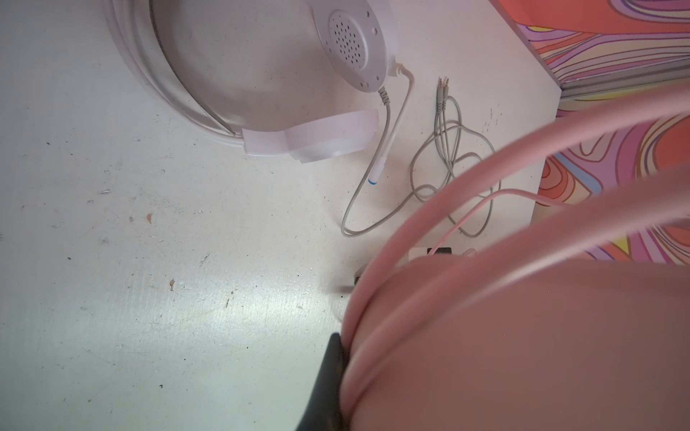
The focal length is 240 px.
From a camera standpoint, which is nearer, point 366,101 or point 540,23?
point 366,101

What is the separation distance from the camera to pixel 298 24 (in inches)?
10.12

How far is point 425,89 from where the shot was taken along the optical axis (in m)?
0.37

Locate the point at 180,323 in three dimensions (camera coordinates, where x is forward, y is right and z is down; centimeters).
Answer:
(24.4, -16.9, 10.6)

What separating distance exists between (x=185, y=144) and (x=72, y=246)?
0.376 ft

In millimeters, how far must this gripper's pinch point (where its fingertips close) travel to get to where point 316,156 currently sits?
157

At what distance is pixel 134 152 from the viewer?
204mm

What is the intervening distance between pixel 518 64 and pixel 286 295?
1.986ft

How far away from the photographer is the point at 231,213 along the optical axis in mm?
253

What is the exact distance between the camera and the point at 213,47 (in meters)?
0.22

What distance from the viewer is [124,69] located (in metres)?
0.19

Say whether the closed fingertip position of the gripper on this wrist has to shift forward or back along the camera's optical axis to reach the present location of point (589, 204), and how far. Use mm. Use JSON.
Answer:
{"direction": "back", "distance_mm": 43}

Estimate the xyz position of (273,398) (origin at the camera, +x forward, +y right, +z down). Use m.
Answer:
(0.317, -0.097, 0.230)

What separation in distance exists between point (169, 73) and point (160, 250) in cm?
14.8

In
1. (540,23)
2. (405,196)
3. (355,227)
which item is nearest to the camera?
(355,227)

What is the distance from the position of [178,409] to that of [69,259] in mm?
178

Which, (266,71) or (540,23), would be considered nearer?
(266,71)

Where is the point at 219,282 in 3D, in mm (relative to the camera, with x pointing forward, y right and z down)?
(258, -136, 70)

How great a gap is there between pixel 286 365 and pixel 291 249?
15.0cm

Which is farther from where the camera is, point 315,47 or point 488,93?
point 488,93

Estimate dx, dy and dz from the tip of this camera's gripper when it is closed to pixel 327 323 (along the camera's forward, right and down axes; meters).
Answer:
(0.249, -0.026, 0.097)

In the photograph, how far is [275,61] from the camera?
0.824ft

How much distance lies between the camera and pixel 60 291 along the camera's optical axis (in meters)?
0.19

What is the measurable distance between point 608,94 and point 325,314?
0.84m

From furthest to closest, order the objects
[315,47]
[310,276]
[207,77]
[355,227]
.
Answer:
1. [355,227]
2. [310,276]
3. [315,47]
4. [207,77]

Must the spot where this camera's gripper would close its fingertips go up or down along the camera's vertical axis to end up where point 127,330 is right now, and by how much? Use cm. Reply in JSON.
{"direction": "down", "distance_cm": 5.1}

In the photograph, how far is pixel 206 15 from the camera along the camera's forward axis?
21.5 cm
